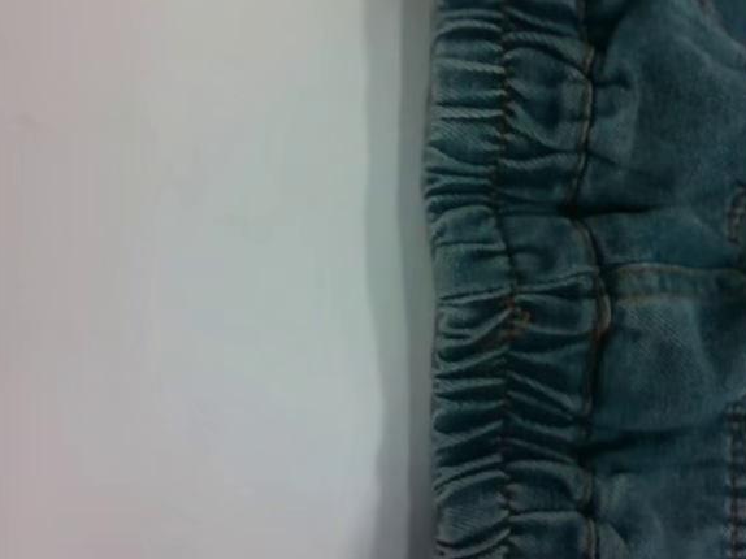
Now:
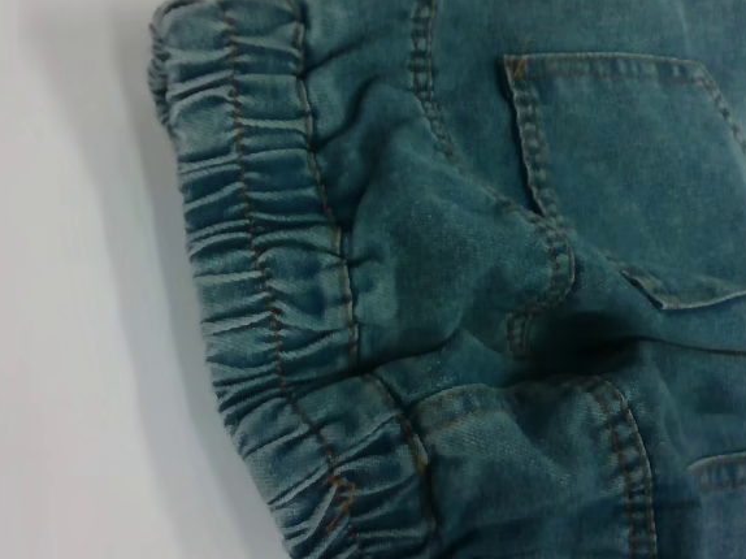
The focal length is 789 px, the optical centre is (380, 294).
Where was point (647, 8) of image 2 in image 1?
out of view
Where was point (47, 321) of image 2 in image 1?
[302, 79]
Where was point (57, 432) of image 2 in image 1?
[300, 192]
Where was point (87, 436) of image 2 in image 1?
[326, 203]
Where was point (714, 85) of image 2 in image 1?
out of view
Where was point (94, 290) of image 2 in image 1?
[347, 59]
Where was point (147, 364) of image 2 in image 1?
[386, 148]
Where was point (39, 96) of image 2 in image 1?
out of view
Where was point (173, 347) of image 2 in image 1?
[411, 138]
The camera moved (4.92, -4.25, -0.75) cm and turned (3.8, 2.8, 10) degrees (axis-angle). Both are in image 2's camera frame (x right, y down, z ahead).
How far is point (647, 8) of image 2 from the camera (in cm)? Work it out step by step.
Match in image 1: out of view, so can't triangulate
Depth by eye: about 33.6 cm
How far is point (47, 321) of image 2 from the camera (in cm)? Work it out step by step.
Match in image 1: (302, 79)
Lens distortion: small
Corrected for the turn = (302, 79) rotated by (-3.8, -2.8, -10) degrees = (233, 153)
Parallax in x = 233 - 47 = 186 px
Pixels from centre = 233 - 380 = -147 px
Depth = (focal length * move right - pixels from centre * move ahead) / parallax = (789 * 4.92 - (-147) * (-0.75)) / 186 = (3881.88 - 110.25) / 186 = 3771.63 / 186 = 20.3 cm
